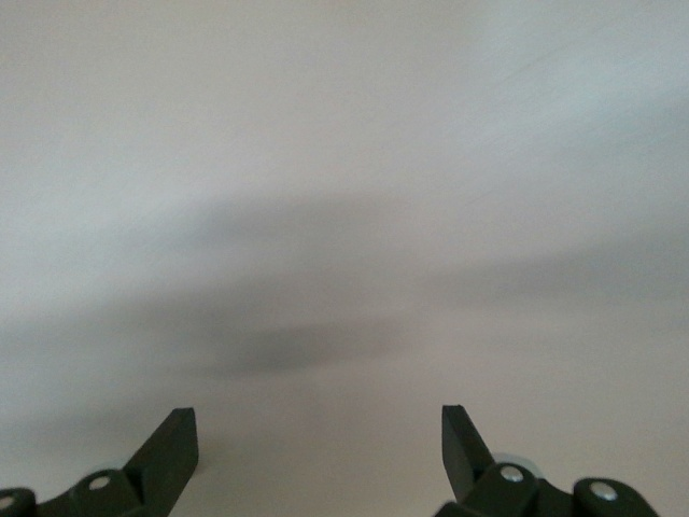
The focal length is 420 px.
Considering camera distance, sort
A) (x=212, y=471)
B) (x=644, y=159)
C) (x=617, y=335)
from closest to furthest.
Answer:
1. (x=644, y=159)
2. (x=617, y=335)
3. (x=212, y=471)

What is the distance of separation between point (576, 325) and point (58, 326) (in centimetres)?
39.8

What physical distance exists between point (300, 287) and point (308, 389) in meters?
0.082

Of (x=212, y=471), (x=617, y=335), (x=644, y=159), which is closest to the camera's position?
(x=644, y=159)

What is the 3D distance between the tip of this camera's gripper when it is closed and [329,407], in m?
0.165

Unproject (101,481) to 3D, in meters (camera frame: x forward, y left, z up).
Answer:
(0.102, 0.061, -0.055)

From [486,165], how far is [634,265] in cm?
11.9

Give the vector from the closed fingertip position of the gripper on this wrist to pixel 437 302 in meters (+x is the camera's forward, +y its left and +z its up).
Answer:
(0.128, -0.074, 0.030)

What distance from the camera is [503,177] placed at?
269 millimetres

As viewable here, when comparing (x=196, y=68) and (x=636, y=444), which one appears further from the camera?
(x=636, y=444)

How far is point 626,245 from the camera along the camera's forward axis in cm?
27.0

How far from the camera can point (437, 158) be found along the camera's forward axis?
0.270m

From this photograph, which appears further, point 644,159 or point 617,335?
point 617,335

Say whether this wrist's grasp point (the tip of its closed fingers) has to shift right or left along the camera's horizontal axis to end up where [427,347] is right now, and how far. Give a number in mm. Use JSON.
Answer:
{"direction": "right", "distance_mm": 69}

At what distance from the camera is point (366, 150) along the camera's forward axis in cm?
27.5

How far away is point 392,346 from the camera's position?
0.996ft

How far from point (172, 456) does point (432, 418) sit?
22.1 cm

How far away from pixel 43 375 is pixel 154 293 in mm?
135

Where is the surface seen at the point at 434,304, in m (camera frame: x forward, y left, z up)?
(0.293, -0.061, -0.031)

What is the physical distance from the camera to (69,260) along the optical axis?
1.057 feet

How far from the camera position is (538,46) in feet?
0.818

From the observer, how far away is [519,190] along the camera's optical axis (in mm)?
270

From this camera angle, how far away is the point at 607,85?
0.250 meters

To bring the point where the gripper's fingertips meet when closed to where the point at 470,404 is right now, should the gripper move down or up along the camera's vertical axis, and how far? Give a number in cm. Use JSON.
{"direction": "down", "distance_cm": 4.6}

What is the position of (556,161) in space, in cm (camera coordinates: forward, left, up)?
(26.3, -13.3, 6.3)

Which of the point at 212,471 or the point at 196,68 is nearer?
the point at 196,68

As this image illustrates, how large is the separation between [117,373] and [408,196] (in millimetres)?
273
